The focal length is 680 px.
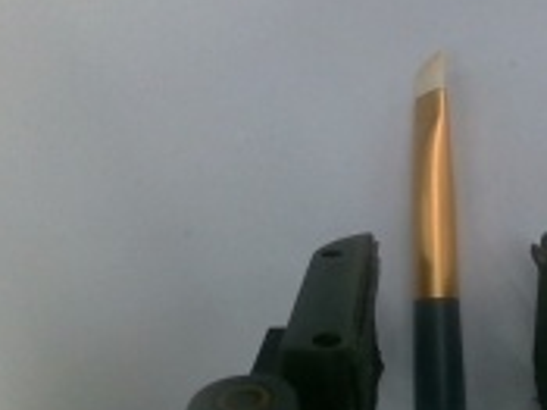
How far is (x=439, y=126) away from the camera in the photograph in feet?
0.369

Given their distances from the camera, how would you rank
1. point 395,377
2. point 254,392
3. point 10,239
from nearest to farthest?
point 254,392
point 395,377
point 10,239

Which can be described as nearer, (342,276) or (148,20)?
(342,276)

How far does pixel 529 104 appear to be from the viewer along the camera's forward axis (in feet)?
0.378

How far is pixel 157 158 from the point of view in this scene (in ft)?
0.422

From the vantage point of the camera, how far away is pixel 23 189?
133 millimetres

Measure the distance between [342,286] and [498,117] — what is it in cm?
5.3

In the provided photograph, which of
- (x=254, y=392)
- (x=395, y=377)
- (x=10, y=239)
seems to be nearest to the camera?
(x=254, y=392)

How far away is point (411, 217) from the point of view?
0.380 ft

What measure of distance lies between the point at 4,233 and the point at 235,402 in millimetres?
80

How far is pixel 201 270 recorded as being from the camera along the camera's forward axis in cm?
12.2

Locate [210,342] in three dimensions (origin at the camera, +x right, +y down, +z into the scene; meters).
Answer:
(-0.010, 0.024, 0.119)

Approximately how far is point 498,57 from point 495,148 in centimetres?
1.7

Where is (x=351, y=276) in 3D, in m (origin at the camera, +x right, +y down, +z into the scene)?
(0.010, 0.009, 0.084)

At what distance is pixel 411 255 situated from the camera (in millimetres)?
114

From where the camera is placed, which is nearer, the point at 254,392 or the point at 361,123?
the point at 254,392

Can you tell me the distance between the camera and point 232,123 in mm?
127

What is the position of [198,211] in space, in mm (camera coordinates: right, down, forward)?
(-13, 1, 125)

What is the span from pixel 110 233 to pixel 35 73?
34mm

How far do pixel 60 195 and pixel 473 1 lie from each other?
0.270 ft

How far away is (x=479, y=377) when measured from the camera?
0.107 m

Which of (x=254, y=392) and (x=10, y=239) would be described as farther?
(x=10, y=239)

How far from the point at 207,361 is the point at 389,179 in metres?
0.044
